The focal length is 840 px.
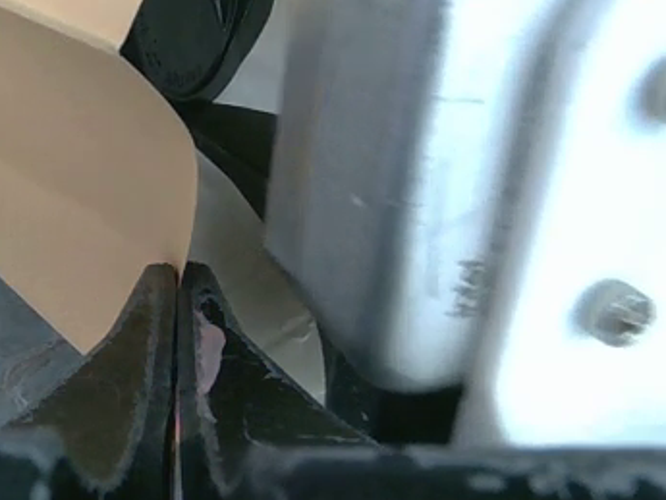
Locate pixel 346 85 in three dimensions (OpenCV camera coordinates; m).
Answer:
(0.001, -0.015, 0.076)

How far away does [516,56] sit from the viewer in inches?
2.69

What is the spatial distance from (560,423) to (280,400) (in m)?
0.03

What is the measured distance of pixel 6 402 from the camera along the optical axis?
1.049 feet

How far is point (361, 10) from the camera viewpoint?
0.240 feet

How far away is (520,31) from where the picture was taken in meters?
0.07

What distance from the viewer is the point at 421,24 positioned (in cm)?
6.7

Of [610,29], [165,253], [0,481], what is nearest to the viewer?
[0,481]

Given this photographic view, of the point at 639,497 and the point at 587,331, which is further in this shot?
the point at 587,331

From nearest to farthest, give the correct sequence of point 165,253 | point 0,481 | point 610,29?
point 0,481 < point 610,29 < point 165,253

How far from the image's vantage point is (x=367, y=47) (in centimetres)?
7.3

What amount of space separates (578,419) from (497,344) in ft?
0.04

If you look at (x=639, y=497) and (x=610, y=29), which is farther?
(x=610, y=29)

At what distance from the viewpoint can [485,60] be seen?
68 millimetres

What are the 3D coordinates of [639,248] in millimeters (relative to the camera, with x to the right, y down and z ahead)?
(25, 0, 75)

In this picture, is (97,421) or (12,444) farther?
(97,421)

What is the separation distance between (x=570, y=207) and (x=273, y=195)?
34mm

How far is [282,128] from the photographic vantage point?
8.7 centimetres

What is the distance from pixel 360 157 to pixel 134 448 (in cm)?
3.2

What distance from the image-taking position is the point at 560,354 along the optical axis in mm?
76

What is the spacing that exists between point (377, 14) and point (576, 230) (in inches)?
0.95

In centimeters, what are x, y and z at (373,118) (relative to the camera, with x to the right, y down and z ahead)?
(0.3, -1.1, 7.3)

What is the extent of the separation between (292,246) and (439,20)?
0.03m
